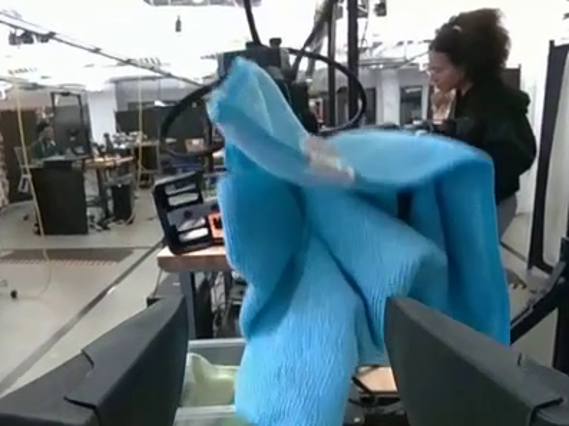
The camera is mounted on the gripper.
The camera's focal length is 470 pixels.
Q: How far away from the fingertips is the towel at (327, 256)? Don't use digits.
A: ten centimetres
